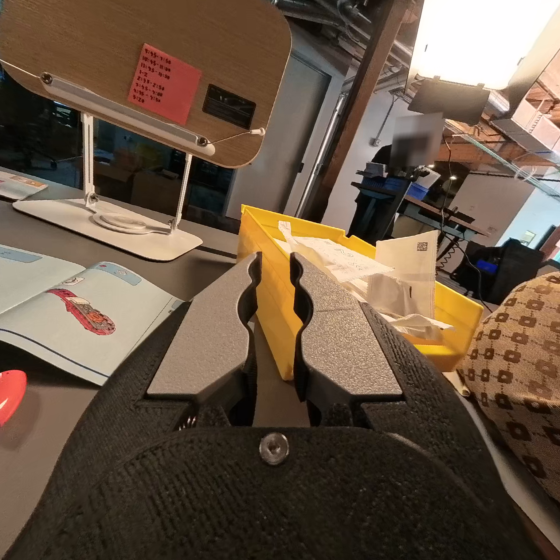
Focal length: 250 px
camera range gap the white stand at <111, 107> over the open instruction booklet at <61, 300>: 12.6 cm.
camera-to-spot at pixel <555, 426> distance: 20.3 cm.
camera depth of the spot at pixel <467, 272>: 331.6 cm.
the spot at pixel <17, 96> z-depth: 258.6 cm.
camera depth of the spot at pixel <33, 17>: 29.7 cm.
